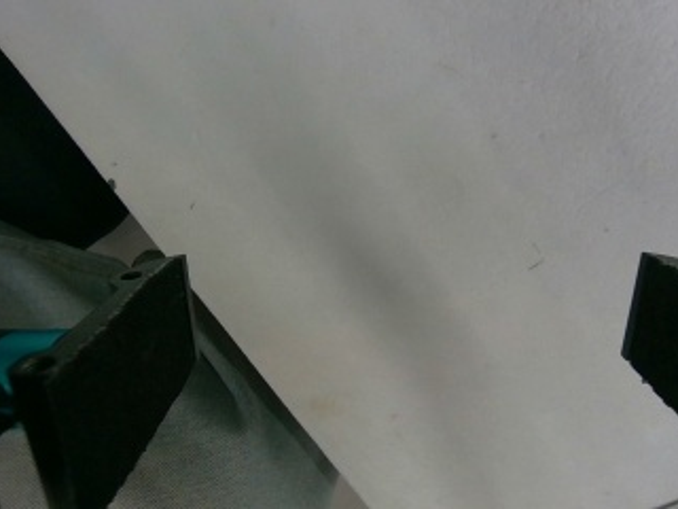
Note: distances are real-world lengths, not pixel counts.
- Euclidean distance pixel (503,90) to pixel (598,350): 0.085 m
- pixel (598,350) z-depth: 0.140 m
- pixel (373,189) range from camera: 0.134 m
- pixel (219,185) ↔ pixel (263,486) distance: 0.124 m
